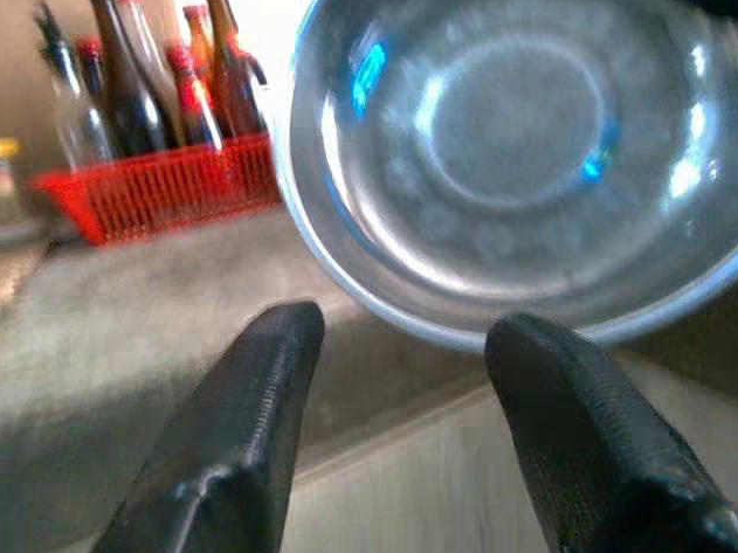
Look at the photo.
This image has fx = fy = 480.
### Point to the bowl.
x=522, y=147

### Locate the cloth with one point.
Not in this picture

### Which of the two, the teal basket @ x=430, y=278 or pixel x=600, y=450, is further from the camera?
Not in view

